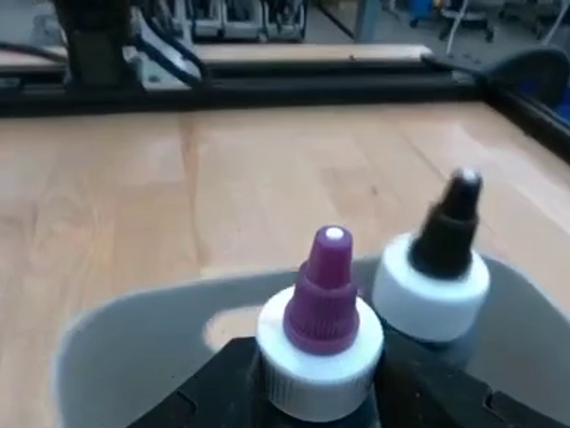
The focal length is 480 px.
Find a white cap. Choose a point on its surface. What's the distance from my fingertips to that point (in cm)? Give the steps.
Where the fingertips would meet: at (317, 350), depth ≈ 10.9 cm
White cap: at (316, 384), depth ≈ 9.0 cm
Ahead = object depth - fingertip depth = 9.0 - 10.9 = -1.9 cm
Right of the fingertips ≈ -0.2 cm
Down from the fingertips ≈ 0.3 cm
Total distance = √(ahead² + right² + down²) = √((-1.9)² + (-0.2)² + 0.3²) = 1.9 cm
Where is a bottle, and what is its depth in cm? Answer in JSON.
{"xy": [319, 332], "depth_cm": 9.0}
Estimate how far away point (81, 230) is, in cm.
28.2
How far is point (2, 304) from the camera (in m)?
0.235
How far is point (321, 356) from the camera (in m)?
0.092
